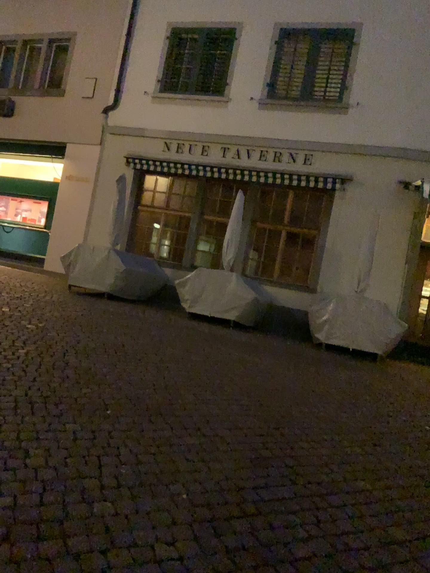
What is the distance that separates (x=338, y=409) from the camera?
432 cm

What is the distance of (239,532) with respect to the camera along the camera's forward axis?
2195 millimetres

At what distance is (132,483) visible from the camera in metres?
2.45

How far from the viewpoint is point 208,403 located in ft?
12.9

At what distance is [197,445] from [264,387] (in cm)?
169

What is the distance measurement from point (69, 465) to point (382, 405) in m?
3.30

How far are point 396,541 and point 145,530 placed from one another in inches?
49.2

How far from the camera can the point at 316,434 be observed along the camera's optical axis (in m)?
3.62

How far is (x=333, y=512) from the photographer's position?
8.27ft

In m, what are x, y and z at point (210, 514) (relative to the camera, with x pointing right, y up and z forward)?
(-0.02, -1.13, 2.30)

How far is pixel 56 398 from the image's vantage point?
3.36 meters

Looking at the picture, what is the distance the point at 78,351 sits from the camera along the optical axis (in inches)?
181

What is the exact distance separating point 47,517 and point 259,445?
157 cm

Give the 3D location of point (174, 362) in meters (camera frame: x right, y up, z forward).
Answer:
(-0.41, -0.85, 4.93)

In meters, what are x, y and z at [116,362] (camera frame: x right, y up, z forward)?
(-0.93, -0.78, 4.52)

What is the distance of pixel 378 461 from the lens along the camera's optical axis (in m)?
3.31
